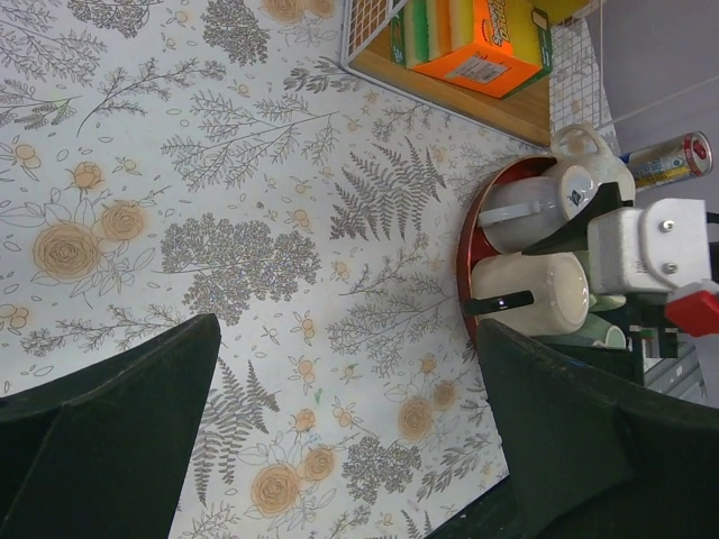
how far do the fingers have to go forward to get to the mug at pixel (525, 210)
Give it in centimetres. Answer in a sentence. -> The forward distance from the fingertips along the gripper's axis to the mug at pixel (525, 210) is 24.9 centimetres.
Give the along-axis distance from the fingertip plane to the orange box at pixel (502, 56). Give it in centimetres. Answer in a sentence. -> Ignoring sideways offset, the orange box at pixel (502, 56) is ahead of the fingertips along the gripper's pointing direction by 35.6 centimetres.
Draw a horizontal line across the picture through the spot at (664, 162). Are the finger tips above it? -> No.
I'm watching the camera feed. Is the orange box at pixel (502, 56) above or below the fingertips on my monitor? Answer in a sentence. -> In the camera image, the orange box at pixel (502, 56) is above the fingertips.
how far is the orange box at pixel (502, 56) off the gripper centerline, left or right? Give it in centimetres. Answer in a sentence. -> I need to move sideways to line up with the orange box at pixel (502, 56), and the move is 14.8 centimetres right.
